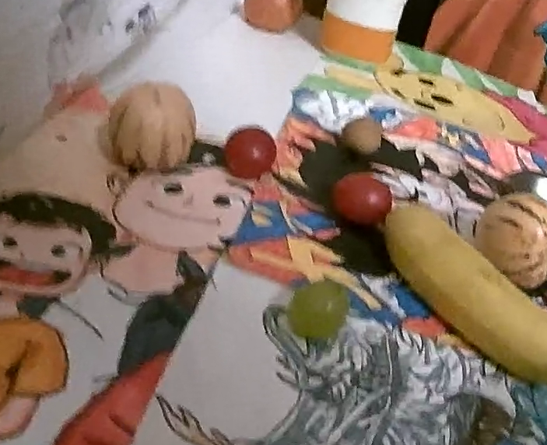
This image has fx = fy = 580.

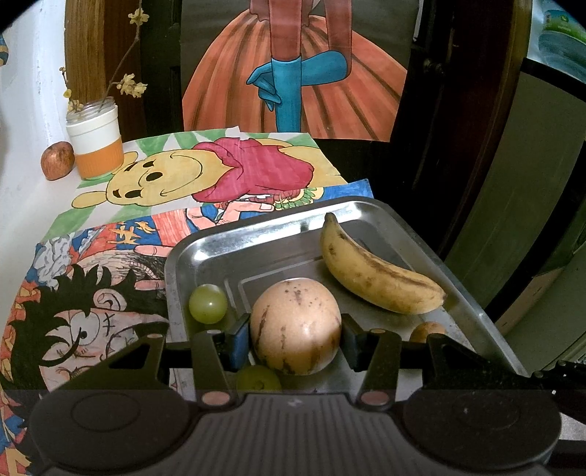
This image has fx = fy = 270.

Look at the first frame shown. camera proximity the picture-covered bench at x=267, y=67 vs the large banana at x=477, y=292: The large banana
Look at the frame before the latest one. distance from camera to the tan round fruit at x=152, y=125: 312mm
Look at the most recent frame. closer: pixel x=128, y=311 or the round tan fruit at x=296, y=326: The round tan fruit at x=296, y=326
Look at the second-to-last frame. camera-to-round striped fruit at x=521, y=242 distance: 293mm
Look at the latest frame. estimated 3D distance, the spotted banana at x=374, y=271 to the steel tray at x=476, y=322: 93mm
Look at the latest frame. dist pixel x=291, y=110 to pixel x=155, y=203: 504mm
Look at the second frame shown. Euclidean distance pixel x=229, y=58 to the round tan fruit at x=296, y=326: 641mm
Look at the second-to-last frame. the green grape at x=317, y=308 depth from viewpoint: 233mm
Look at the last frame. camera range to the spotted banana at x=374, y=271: 177mm
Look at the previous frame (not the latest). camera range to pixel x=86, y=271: 249mm
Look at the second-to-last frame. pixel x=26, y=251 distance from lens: 248mm
